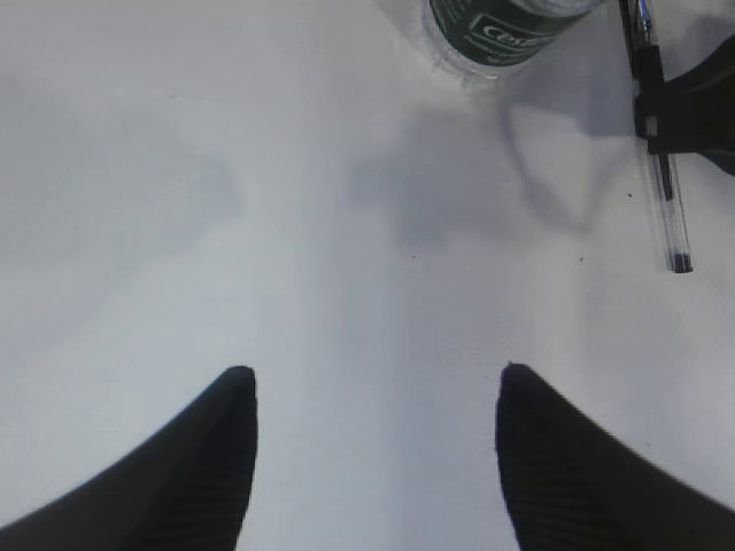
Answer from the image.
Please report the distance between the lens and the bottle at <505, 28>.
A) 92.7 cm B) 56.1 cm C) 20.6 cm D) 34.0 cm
C
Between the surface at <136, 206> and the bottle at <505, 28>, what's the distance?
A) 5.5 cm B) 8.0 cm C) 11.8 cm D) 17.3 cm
D
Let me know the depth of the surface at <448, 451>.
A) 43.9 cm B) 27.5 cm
B
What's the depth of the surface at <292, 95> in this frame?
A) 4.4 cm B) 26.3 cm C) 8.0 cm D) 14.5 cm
B
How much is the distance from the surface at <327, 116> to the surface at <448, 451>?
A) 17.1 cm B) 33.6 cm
A
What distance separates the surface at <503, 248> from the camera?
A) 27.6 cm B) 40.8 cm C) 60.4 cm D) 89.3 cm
A
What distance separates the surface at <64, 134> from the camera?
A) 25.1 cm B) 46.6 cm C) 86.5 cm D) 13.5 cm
A
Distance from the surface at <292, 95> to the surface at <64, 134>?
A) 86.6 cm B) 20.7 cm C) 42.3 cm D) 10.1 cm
D
